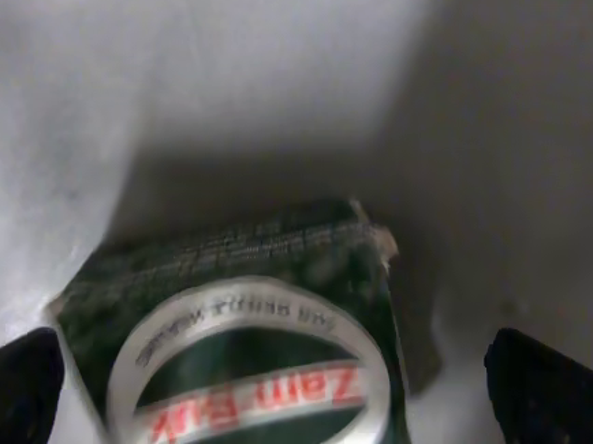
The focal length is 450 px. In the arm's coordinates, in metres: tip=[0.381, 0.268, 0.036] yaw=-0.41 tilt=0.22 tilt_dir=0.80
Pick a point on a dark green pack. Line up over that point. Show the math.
Dark green pack: at (239, 293)
Spot straight below the gripper: (267, 356)
Gap right in the image: about -0.006 m
Gap up in the image: about 0.019 m
Image right, in the arm's axes = (cos(yaw), sin(yaw)) = (cos(-0.41), sin(-0.41)) = (0.917, -0.399)
Image up, in the arm's axes = (-sin(yaw), cos(yaw)) = (0.399, 0.917)
Move = gap right * image right + gap up * image up = -0.006 * (0.917, -0.399) + 0.019 * (0.399, 0.917) = (0.002, 0.020) m
New position = tip + move = (0.381, 0.268) + (0.002, 0.020) = (0.383, 0.288) m
Length of the move = sqrt(0.002^2 + 0.020^2) = 0.02010 m
Lined up already (within 0.02 m)? 0.02010 >= 0.02, so no
